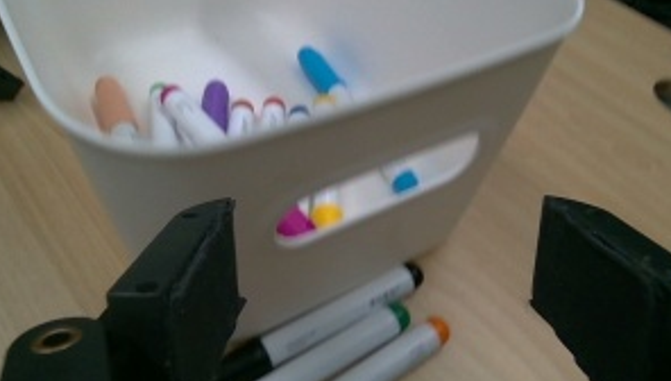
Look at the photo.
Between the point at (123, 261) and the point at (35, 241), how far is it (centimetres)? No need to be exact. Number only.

5

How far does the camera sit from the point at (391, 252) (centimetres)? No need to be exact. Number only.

23

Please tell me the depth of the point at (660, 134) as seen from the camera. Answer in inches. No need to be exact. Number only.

14

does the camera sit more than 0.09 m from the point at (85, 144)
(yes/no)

Yes

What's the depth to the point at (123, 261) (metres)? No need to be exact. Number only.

0.25

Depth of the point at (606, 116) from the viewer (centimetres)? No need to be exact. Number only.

36

